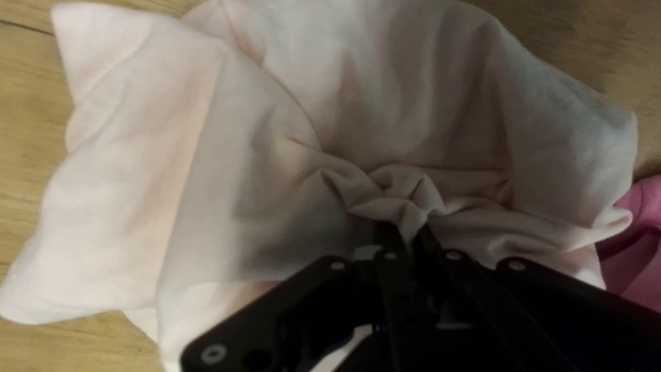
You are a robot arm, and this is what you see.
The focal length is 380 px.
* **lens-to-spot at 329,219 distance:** 0.153 m.
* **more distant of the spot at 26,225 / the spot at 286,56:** The spot at 26,225.
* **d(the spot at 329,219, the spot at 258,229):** 0.028 m.
